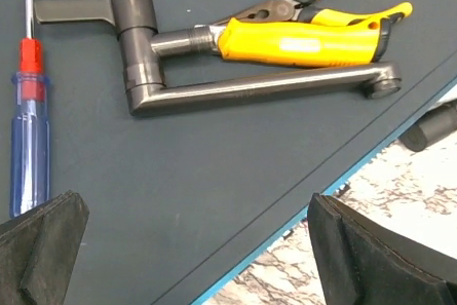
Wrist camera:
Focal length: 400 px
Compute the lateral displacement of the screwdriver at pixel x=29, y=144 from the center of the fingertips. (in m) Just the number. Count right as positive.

-0.109

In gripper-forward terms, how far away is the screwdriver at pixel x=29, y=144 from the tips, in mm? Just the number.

86

